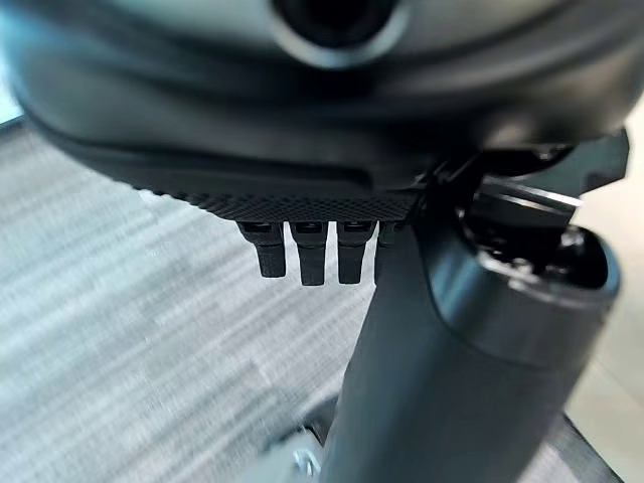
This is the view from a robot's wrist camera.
what depth is point x=274, y=394 at
(Unit: cm)
~52.7 cm
Give the depth of point x=394, y=39 relative to the camera. (Unit: cm)
~3.9 cm
How far is point x=348, y=428 to point x=578, y=437? (Unit: cm)
~79.6 cm
